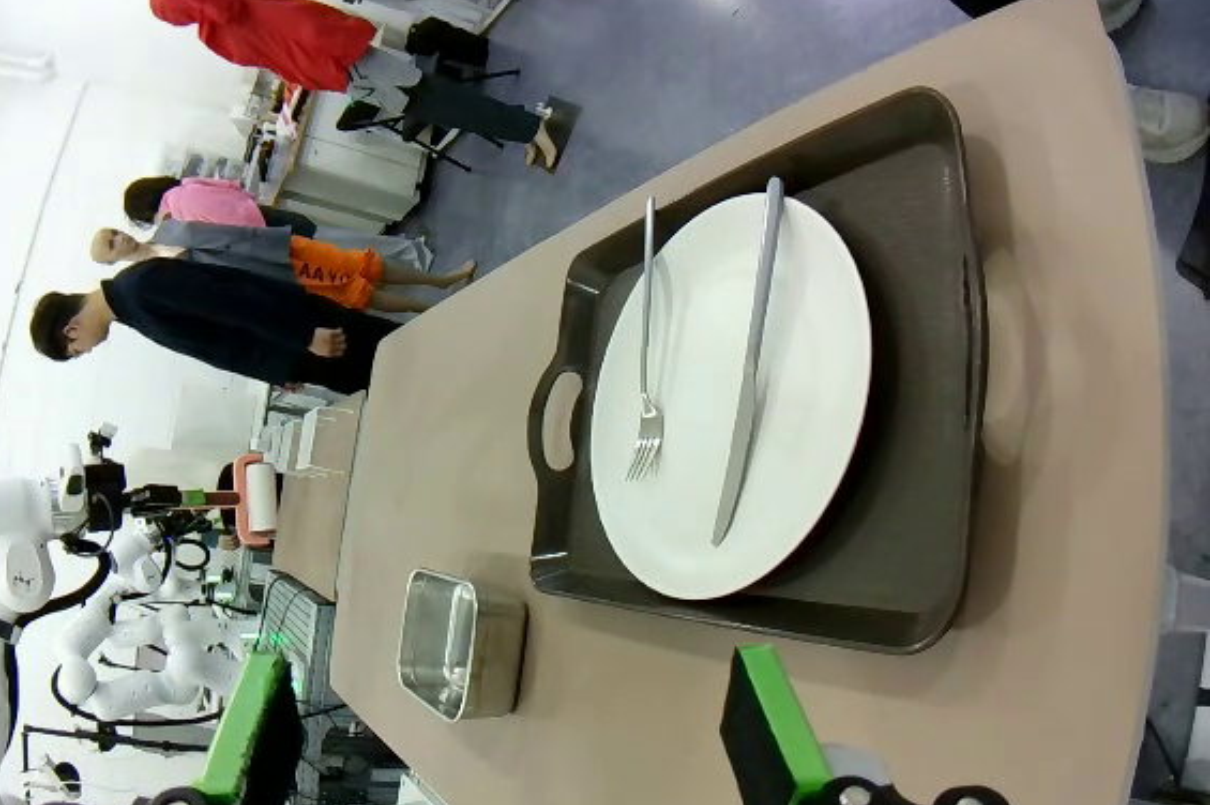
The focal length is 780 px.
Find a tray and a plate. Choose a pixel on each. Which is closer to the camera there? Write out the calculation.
Tray: pixel (913, 362), depth ≈ 36.0 cm
Plate: pixel (782, 427), depth ≈ 42.6 cm
Depths: 36.0 < 42.6
Closer: tray
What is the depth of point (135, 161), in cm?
421.2
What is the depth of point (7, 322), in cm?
385.1
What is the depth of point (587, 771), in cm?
55.3
